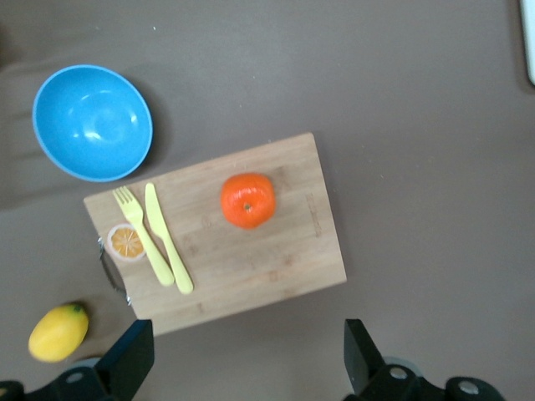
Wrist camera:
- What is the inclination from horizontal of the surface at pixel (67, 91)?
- Approx. 49 deg.
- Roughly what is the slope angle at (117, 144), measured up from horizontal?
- Approx. 15 deg.
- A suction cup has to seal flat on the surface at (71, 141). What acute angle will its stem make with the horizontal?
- Approx. 48 deg.
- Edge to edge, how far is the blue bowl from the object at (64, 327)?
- Approx. 7.8 inches.
